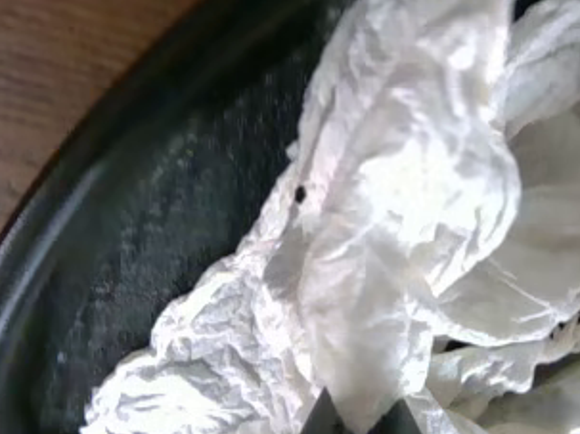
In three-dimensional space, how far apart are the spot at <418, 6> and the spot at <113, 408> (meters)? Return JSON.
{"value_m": 0.100}
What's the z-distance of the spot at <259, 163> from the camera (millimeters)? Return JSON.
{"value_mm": 120}
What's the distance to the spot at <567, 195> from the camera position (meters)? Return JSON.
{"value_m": 0.100}
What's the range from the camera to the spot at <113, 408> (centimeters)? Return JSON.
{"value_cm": 13.5}
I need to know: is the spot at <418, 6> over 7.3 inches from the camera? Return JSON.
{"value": false}
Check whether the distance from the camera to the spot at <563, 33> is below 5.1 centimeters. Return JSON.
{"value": false}
